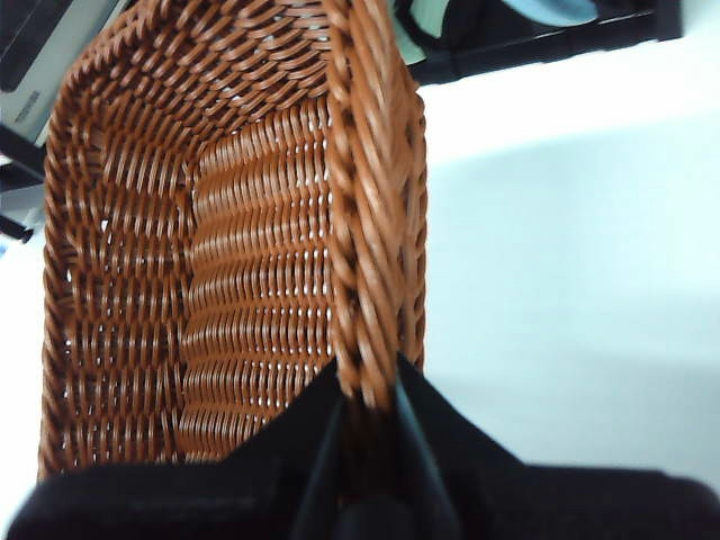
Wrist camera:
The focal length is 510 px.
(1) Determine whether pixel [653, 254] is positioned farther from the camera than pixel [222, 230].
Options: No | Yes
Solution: Yes
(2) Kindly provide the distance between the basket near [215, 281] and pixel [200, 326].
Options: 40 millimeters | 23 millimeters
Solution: 23 millimeters
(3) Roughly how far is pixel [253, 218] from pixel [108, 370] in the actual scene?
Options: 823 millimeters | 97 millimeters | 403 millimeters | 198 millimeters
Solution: 97 millimeters
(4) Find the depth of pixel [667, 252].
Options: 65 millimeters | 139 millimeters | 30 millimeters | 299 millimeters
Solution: 299 millimeters
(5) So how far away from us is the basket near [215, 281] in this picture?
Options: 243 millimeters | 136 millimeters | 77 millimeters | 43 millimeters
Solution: 243 millimeters
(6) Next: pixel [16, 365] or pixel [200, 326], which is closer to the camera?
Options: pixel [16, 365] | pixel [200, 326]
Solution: pixel [200, 326]
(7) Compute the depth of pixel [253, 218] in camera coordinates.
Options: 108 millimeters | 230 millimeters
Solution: 230 millimeters
